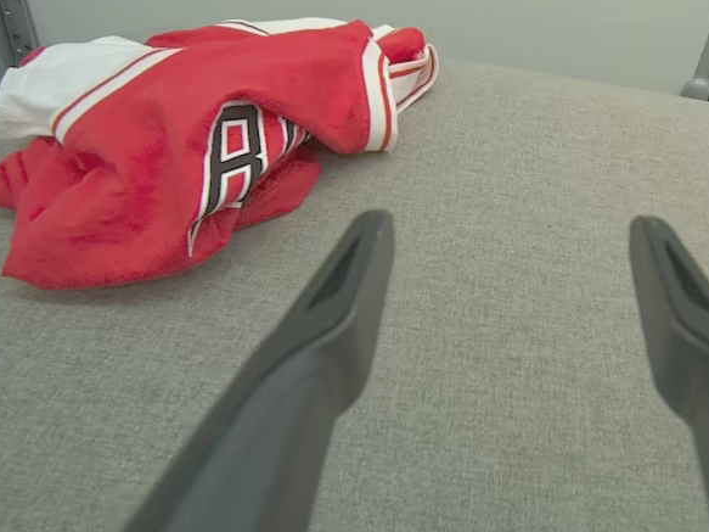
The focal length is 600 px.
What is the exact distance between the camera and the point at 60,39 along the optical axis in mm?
937

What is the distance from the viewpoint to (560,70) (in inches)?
30.34

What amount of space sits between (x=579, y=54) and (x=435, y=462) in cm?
70.5

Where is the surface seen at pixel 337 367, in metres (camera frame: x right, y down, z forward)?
(-0.002, 0.014, 0.085)

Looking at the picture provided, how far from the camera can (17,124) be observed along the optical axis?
297 mm

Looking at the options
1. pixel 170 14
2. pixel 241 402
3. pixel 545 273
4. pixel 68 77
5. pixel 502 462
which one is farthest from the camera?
pixel 170 14

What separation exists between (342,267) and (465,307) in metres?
0.166

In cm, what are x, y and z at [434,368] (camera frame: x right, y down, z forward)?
(3.1, 3.9, 23.3)

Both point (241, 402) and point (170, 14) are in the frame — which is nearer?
point (241, 402)

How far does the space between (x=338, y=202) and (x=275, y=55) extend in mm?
75

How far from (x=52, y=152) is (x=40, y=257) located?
0.188ft

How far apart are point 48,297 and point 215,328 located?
69 millimetres

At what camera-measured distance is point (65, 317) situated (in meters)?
0.259

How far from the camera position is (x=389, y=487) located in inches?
8.10

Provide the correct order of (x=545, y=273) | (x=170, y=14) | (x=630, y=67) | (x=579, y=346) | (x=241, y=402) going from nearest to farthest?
(x=241, y=402)
(x=579, y=346)
(x=545, y=273)
(x=630, y=67)
(x=170, y=14)

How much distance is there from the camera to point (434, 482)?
0.205m

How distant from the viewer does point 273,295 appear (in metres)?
0.261

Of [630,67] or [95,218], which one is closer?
[95,218]

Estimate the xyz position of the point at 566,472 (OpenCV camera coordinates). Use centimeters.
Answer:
(7.3, 7.3, 20.3)

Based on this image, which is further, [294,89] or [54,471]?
[294,89]

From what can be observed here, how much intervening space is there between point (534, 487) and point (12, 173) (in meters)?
0.256

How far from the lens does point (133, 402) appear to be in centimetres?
23.2

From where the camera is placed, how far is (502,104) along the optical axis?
38.3cm
